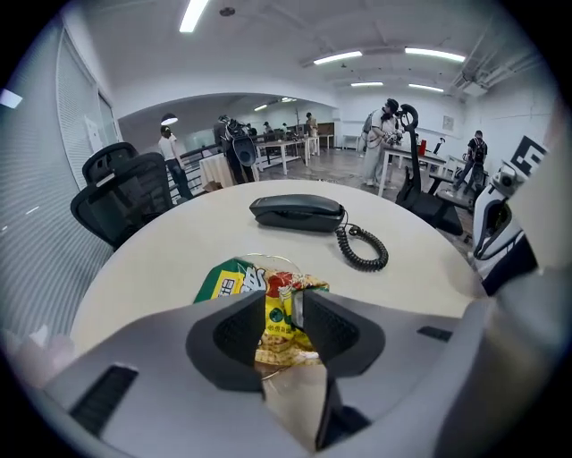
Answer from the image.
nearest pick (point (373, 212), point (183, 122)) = point (373, 212)
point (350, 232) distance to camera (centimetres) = 24
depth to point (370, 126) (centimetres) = 165
